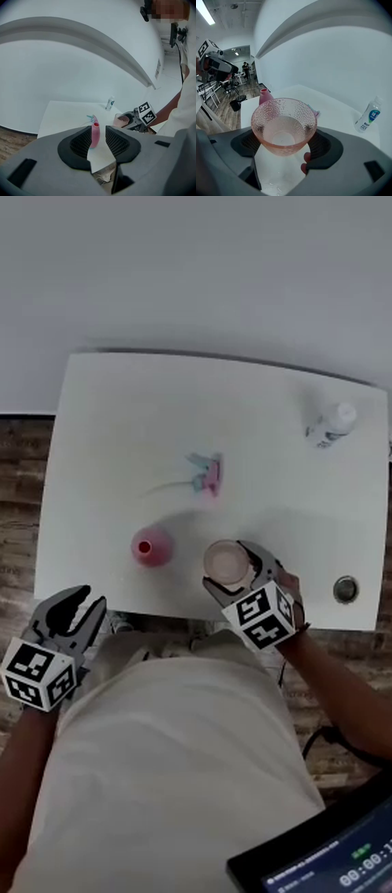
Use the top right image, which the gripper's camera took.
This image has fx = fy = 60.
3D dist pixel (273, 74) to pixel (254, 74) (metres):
4.21
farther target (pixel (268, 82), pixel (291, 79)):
pixel (268, 82)
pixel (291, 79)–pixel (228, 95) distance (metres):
3.15
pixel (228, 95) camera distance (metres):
1.76
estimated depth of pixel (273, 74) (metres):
1.38
